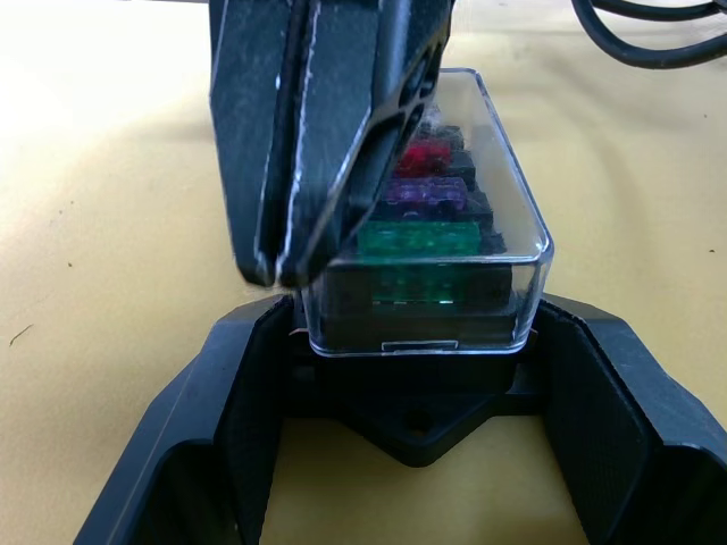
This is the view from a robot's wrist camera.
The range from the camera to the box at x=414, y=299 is 6.9 centimeters.
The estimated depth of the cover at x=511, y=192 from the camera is 7.5 centimeters.
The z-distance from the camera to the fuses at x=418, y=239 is 6.8 centimeters.
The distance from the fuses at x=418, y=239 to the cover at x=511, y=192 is 2.0 centimeters.
